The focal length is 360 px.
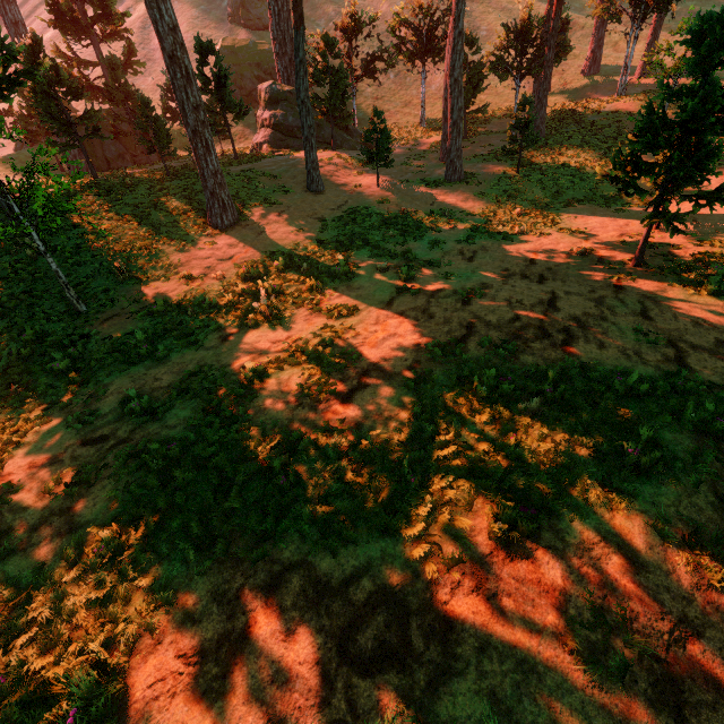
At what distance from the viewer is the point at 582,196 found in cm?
1888

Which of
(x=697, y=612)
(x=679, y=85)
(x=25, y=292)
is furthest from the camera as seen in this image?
(x=679, y=85)

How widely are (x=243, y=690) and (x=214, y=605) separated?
100cm

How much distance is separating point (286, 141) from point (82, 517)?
28078 millimetres

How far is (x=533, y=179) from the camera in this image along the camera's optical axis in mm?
19750

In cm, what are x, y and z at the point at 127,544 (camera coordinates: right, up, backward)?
(-341, -265, -525)

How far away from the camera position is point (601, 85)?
2945 cm

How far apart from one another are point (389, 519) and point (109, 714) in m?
3.56

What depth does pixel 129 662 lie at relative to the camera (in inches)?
163

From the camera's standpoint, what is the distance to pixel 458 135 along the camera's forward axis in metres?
19.4

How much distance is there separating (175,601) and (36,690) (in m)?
1.53

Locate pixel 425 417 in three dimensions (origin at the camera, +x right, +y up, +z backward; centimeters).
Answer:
(112, -98, -637)

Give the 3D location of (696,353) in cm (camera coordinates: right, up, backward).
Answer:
(699, 18, -757)

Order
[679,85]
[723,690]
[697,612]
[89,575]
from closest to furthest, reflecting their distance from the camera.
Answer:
[723,690], [697,612], [89,575], [679,85]

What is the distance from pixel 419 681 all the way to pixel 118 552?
438 centimetres

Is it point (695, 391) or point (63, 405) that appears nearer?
point (695, 391)

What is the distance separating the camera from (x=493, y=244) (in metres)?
14.4

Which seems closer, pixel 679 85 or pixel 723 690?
pixel 723 690

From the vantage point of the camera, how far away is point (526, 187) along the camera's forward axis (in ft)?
64.2

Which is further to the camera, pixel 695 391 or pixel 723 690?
pixel 695 391

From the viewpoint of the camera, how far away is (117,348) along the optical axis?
400 inches

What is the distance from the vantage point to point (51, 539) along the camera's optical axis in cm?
557

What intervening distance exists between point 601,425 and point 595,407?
478 mm
